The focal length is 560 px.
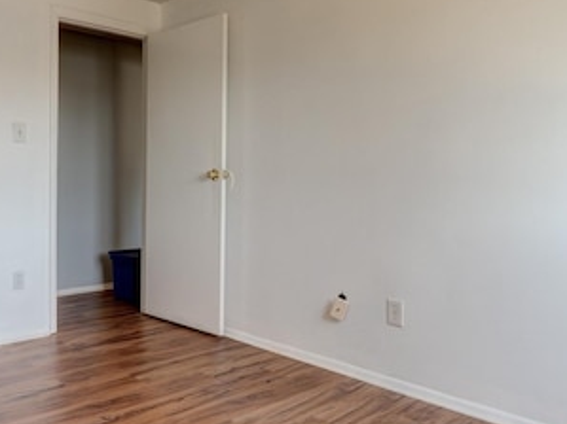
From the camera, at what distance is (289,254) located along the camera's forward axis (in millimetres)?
3271

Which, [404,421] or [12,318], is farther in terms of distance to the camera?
[12,318]

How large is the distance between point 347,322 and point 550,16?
64.2 inches

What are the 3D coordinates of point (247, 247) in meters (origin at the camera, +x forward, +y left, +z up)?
(3.47, 0.24, -0.21)

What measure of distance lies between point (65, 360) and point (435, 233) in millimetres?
1984

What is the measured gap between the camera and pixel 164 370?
9.56 ft

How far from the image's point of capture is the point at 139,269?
4.39 m

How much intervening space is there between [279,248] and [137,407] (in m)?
1.25

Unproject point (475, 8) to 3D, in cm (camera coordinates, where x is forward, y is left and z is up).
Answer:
(258, -79, 88)

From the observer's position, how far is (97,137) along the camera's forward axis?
15.7ft

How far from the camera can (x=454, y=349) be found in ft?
8.92

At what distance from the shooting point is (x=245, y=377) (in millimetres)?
2908

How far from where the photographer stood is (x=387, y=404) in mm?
2725

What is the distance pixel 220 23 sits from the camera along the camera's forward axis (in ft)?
11.2

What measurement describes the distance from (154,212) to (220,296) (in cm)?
80

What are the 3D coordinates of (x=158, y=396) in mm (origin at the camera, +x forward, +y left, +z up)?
(2569, 583, -842)

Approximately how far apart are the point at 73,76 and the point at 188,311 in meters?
2.34

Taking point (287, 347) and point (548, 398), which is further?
point (287, 347)

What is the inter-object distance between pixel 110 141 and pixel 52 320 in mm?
1997

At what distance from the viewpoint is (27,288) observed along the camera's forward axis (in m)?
3.27
